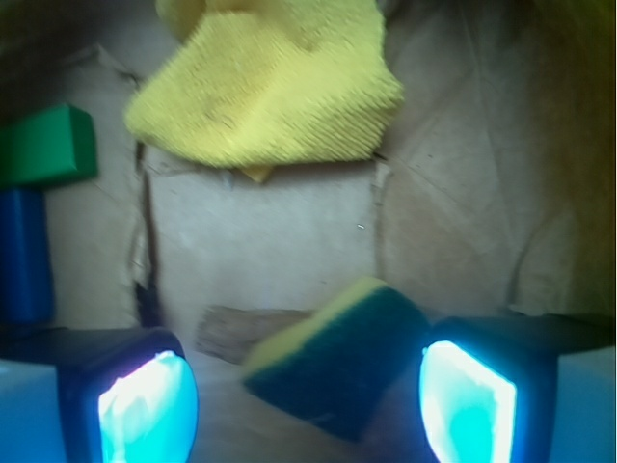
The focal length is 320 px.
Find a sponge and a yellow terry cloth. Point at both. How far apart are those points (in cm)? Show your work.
Sponge: pixel (326, 370), depth ~ 10.2 cm
Yellow terry cloth: pixel (273, 82), depth ~ 12.1 cm
Difference in the image plane ~ 10.4 cm
Depth difference = 12.1 - 10.2 = 1.9 cm
Straight-line distance = sqrt(difference in the image plane**2 + depth difference**2) = sqrt(10.4**2 + 1.9**2) = 10.6 cm
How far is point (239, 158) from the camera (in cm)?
11.8
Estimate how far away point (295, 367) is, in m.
0.103
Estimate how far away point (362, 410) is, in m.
0.101
